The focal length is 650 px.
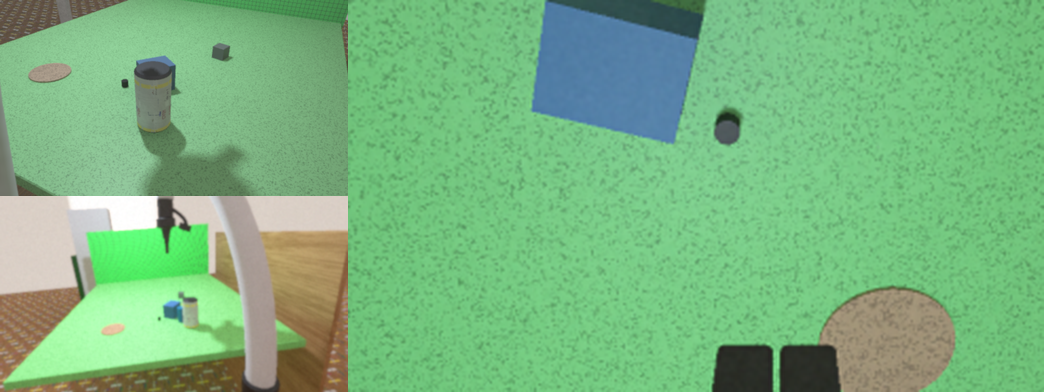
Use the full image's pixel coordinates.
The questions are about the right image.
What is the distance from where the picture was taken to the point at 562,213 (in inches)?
17.71

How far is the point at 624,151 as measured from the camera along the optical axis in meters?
0.427

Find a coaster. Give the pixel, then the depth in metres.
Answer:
(890,341), 0.477 metres

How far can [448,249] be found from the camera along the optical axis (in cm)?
46.8

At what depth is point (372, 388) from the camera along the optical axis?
0.526 meters

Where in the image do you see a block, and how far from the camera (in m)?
(615, 62), 0.334 m

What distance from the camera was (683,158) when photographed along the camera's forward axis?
1.398 feet

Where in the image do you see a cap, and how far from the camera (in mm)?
[727,130], 399 mm

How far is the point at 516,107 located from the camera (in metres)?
0.419

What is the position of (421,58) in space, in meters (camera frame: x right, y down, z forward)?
(-0.161, -0.082, 0.409)

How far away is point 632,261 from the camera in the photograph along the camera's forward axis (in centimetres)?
46.4

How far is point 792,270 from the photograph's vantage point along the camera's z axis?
0.459m
